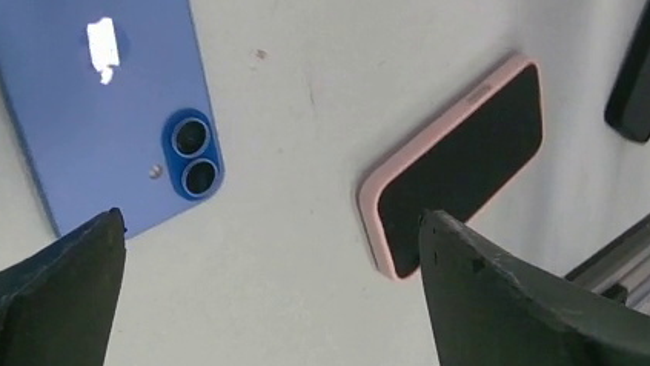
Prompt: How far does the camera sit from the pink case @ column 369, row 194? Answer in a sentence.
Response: The pink case has a depth from the camera of 30.7 cm.

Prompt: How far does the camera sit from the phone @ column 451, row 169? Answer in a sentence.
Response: The phone @ column 451, row 169 has a depth from the camera of 33.7 cm.

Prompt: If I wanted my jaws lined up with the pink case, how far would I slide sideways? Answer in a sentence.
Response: The lateral shift required before the jaws line up with the pink case is 4.9 cm to the right.

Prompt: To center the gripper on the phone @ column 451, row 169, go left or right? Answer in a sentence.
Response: With respect to the fingers, the phone @ column 451, row 169 is located on the right.

